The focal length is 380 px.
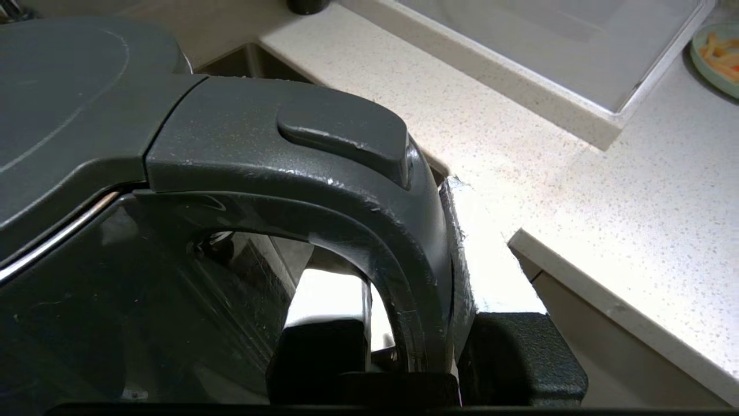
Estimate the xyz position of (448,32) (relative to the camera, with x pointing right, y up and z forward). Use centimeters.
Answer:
(10.8, 24.9, 51.8)

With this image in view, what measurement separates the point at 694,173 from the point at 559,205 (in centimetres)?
19.1

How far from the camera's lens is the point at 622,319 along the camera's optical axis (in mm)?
383

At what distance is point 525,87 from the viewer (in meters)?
0.483

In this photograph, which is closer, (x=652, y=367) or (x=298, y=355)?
(x=298, y=355)

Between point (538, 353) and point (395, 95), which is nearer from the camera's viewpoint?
point (538, 353)

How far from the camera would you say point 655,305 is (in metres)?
0.362

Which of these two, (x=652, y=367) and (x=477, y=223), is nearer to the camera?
(x=477, y=223)

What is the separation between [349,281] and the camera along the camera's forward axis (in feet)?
0.289

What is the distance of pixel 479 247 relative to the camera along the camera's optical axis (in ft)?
0.299

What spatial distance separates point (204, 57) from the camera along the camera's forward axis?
1.784 ft

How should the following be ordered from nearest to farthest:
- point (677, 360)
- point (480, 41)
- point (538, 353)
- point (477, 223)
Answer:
point (538, 353)
point (477, 223)
point (677, 360)
point (480, 41)

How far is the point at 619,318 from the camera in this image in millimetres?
386

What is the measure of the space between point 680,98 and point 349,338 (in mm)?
666

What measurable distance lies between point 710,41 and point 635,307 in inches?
18.71

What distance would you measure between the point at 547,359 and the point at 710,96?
2.243ft

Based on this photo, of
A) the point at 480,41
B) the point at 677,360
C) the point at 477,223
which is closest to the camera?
the point at 477,223

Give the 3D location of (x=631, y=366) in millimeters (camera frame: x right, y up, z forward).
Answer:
(300, -178, 428)

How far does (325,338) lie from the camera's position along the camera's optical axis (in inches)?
2.98

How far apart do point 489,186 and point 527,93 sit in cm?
14.9

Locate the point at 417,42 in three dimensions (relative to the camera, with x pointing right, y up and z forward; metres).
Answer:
(0.069, 0.254, 0.558)

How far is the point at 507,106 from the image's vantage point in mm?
509

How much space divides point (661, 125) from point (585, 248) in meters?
0.250
